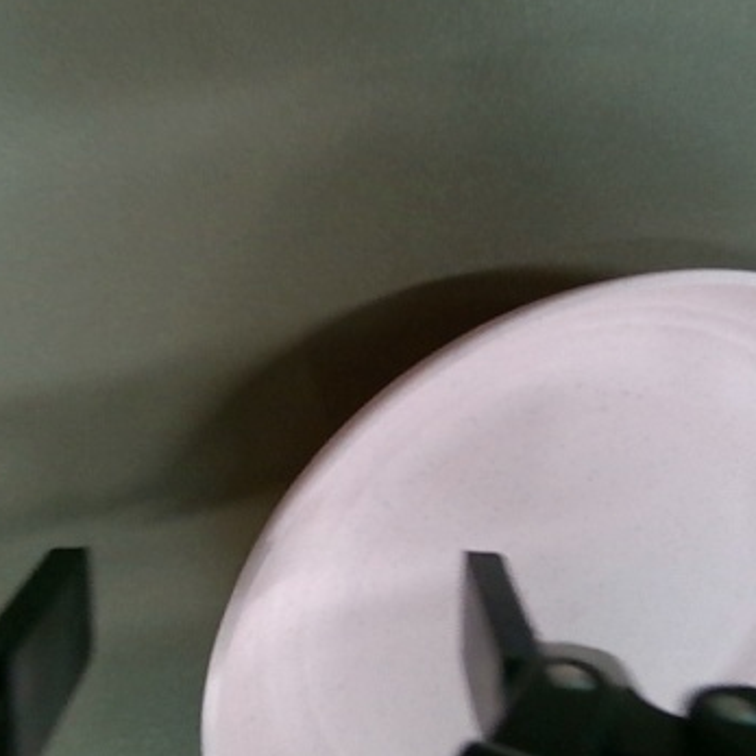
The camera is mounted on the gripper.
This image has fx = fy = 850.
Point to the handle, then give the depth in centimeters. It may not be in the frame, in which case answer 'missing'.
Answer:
missing
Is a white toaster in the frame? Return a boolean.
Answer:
False
